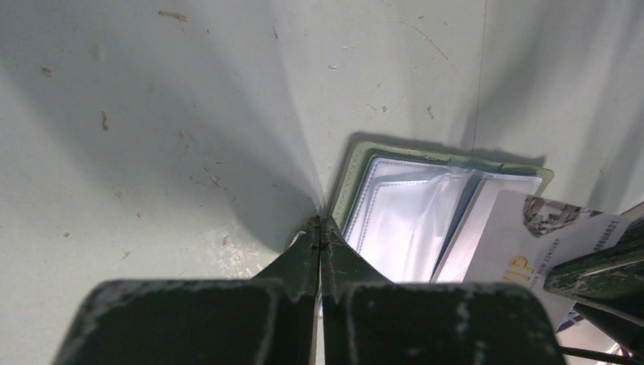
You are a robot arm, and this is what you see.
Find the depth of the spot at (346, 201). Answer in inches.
6.1 inches from the camera.
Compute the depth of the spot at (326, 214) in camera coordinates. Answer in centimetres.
The depth is 15.4 centimetres.
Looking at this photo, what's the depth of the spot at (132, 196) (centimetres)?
About 11.1 centimetres.
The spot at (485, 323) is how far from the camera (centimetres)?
I'd say 3.1 centimetres.
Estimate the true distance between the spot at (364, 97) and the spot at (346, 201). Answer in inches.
~1.9 inches
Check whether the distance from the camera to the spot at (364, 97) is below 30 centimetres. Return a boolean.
true
